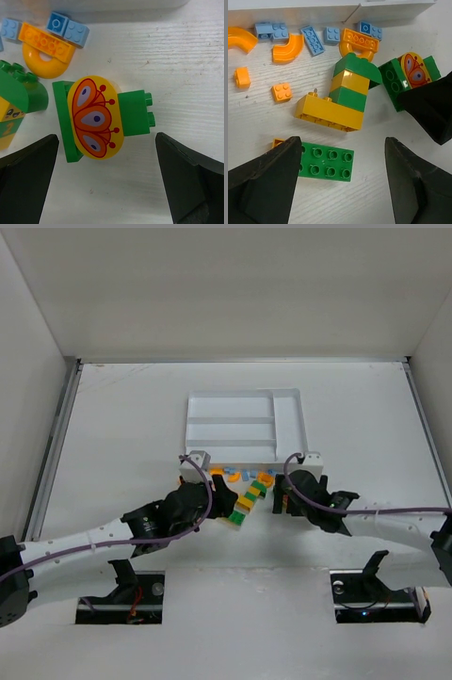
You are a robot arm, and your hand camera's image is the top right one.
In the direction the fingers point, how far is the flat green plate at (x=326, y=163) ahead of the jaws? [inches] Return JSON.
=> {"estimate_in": 1.2}
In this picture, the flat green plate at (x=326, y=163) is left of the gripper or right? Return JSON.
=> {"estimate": "left"}
